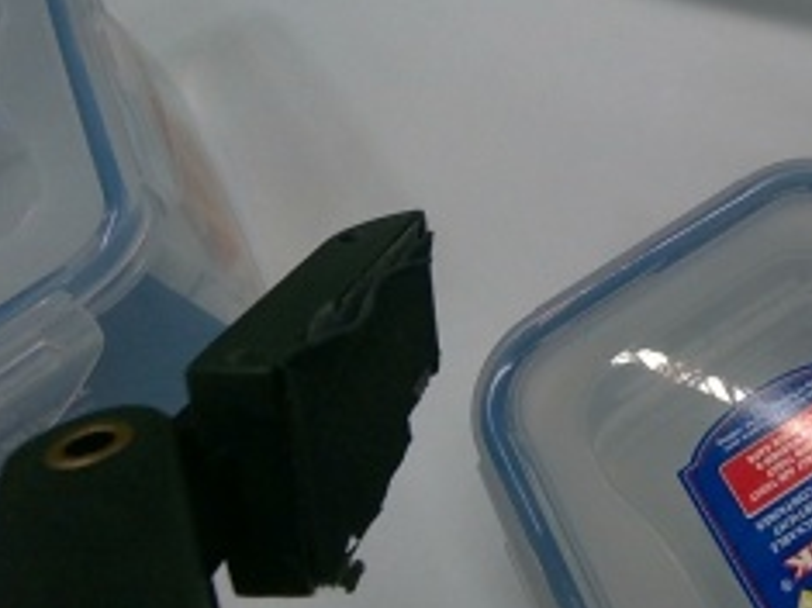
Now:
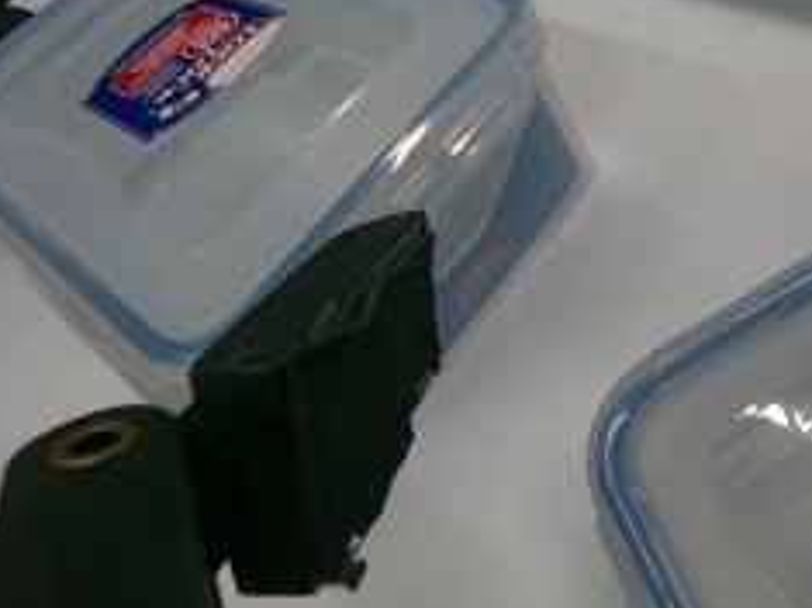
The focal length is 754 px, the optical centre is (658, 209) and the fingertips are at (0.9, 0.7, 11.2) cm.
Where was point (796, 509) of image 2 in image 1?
[659, 443]
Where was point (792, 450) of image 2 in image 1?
[659, 391]
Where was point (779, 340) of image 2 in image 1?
[653, 292]
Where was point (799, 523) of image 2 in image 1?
[661, 455]
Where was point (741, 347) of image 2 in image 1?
[618, 300]
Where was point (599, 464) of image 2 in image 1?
[482, 412]
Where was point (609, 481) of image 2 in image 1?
[491, 427]
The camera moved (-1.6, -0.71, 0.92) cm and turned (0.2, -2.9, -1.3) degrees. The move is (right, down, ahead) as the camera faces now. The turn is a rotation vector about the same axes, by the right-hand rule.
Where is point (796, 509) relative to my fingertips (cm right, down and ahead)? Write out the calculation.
In image 1: (659, 443)
Lens distortion: small
Corrected for the turn = (659, 443) rotated by (-0.2, 2.9, 1.3) degrees = (692, 447)
Shift in x = 692 - 796 = -104 px
Pixels from centre = 692 - 658 = 34 px
Depth = (focal length × move right - pixels from centre × move ahead) / shift = (754 × (-1.6) - 34 × 0.92) / (-104) = (-1206.4 - 31.28) / (-104) = -1237.68 / (-104) = 11.9 cm
Right of the camera = (x - centre x) × depth / focal length = (796 - 658) × 11.9 / 754 = 2.2 cm
Down from the camera = (y - centre y) × depth / focal length = (509 - 209) × 11.9 / 754 = 4.7 cm
Offset = (right, down, depth) - fingertips = (2.2, 4.7, 11.9) - (0.9, 0.7, 11.2) = (1.3, 4.0, 0.7) cm
Between the fingers? no
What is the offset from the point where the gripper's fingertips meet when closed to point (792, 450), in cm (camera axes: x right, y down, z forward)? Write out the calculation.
In image 1: (659, 391)
Lens distortion: small
Corrected for the turn = (659, 391) rotated by (-0.2, 2.9, 1.3) degrees = (693, 394)
Shift in x = 693 - 792 = -99 px
Pixels from centre = 693 - 658 = 35 px
Depth = (focal length × move right - pixels from centre × move ahead) / shift = (754 × (-1.6) - 35 × 0.92) / (-99) = (-1206.4 - 32.2) / (-99) = -1238.6 / (-99) = 12.5 cm
Right of the camera = (x - centre x) × depth / focal length = (792 - 658) × 12.5 / 754 = 2.2 cm
Down from the camera = (y - centre y) × depth / focal length = (450 - 209) × 12.5 / 754 = 4.0 cm
Offset = (right, down, depth) - fingertips = (2.2, 4.0, 12.5) - (0.9, 0.7, 11.2) = (1.3, 3.3, 1.3) cm
Between the fingers? no
